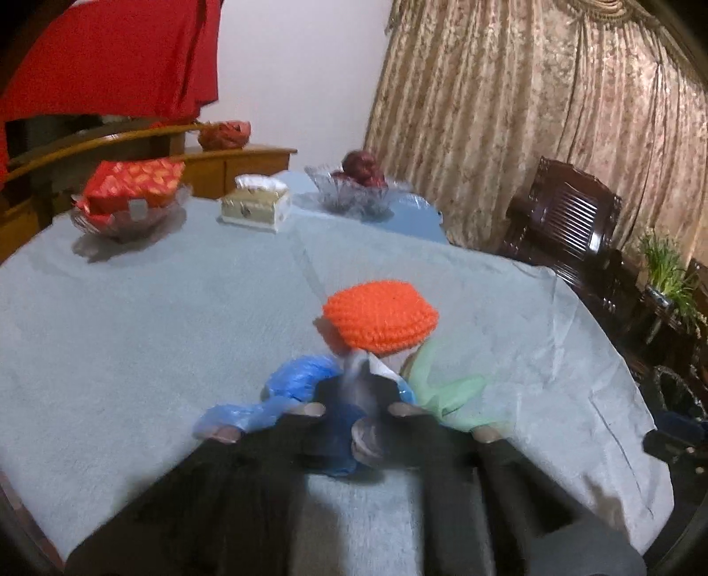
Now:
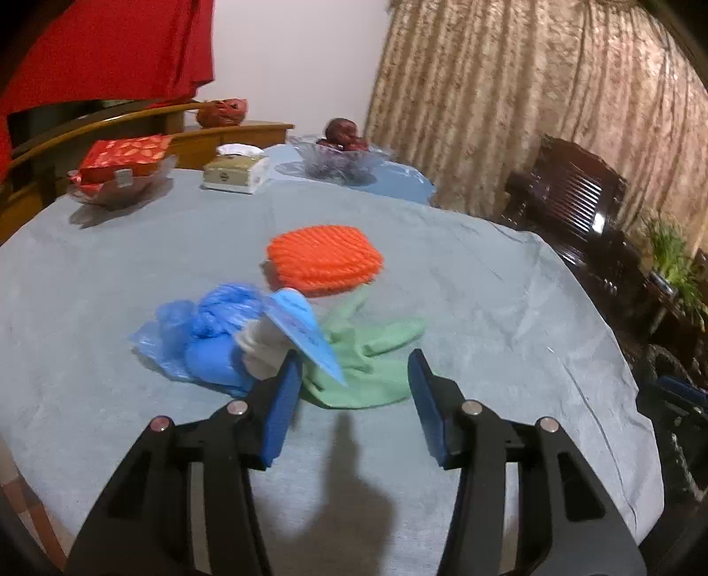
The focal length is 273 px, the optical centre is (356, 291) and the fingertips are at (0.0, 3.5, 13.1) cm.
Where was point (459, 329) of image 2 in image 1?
[508, 378]
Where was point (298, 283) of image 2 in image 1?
[368, 348]
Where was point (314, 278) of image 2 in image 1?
[382, 341]
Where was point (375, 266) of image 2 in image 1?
[433, 323]
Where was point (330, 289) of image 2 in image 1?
[394, 349]
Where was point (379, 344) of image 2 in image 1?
[454, 404]
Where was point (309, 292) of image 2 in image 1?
[376, 354]
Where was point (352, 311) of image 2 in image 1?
[428, 374]
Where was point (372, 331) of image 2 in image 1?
[448, 393]
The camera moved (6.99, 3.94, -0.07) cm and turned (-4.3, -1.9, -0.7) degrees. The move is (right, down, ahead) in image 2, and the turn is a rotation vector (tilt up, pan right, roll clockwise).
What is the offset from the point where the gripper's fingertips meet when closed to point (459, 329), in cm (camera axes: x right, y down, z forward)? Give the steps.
In image 1: (508, 378)
Lens distortion: too large to triangulate
Depth ≈ 25.4 cm
Right of the camera ≈ 10.2 cm
Down from the camera ≈ 3.8 cm
Offset = (right, down, depth) − fingertips = (10.2, 3.8, 25.4) − (0.0, 3.5, 13.1) = (10.2, 0.3, 12.3) cm
Would closing now pinch that exact spot? no
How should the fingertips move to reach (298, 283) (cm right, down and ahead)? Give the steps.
In image 1: (368, 348)
Lens distortion: small
With the camera's turn undone = (368, 348) rotated by (4.3, 1.9, 0.7) degrees = (376, 327)
Disparity in x = 376 − 298 = 78 px
Pixels from centre = 376 − 356 = 20 px
Depth = (focal length × move right − pixels from centre × move ahead) / disparity = (273 × 6.99 − 20 × (-0.07)) / 78 = (1908.27 − (-1.4)) / 78 = 1909.67 / 78 = 24.5 cm
Right of the camera = (x − centre x) × depth / focal length = (298 − 356) × 24.5 / 273 = -5.2 cm
Down from the camera = (y − centre y) × depth / focal length = (283 − 291) × 24.5 / 273 = -0.7 cm
Offset = (right, down, depth) − fingertips = (-5.2, -0.7, 24.5) − (0.0, 3.5, 13.1) = (-5.2, -4.2, 11.4) cm
Would closing now pinch that exact spot? no
